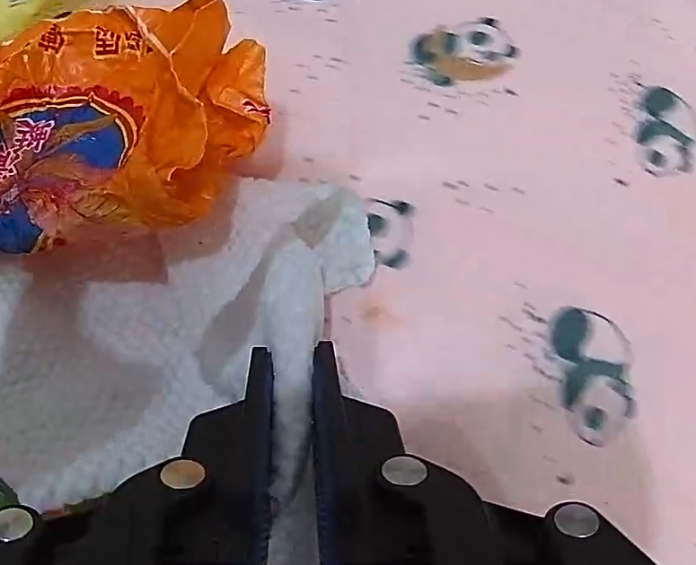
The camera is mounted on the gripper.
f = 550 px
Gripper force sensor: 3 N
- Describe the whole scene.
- A black two-fingered gripper is holding a fold of white, textured cloth above a pink surface printed with pandas. A crumpled orange wrapper with a blue patch and printed characters lies at the upper left, next to the cloth.
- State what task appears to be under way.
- The gripper seems to be picking up or moving a white cloth.
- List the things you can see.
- A black gripper, a white cloth, a crumpled orange wrapper and a pink surface with a panda print.
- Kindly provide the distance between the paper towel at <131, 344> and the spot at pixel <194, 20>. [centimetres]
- 8.3 centimetres.
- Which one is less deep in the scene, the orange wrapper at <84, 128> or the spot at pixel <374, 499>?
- The spot at pixel <374, 499>.
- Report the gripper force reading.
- 3 N
